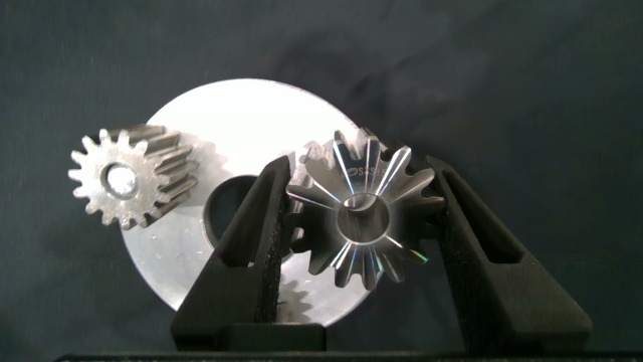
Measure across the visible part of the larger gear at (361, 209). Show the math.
True size ~ 4.5 cm
Edges: (335, 285), (383, 147)
Apparent size = sqrt((383 - 335)**2 + (285 - 147)**2) = 146 px
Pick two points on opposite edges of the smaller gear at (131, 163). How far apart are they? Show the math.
True size ~ 3.9 cm
Edges: (127, 128), (140, 225)
Apparent size = sqrt((140 - 127)**2 + (225 - 128)**2) = 98 px
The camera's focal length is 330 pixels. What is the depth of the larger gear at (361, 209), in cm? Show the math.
Distance from the camera = focal length * true size / apparent size = 330 * 4.5 / 146 = 10.2 cm
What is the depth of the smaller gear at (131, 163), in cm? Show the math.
Distance from the camera = focal length * true size / apparent size = 330 * 3.9 / 98 = 13.1 cm
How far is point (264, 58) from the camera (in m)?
0.149
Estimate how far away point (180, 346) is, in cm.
6.3
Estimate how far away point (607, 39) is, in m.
0.142
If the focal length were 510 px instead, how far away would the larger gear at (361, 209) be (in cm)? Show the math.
Distance from the camera = focal length * true size / apparent size = 510 * 4.5 / 146 = 15.7 cm
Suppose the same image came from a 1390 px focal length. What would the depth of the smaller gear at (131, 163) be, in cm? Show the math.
Distance from the camera = focal length * true size / apparent size = 1390 * 3.9 / 98 = 55.3 cm
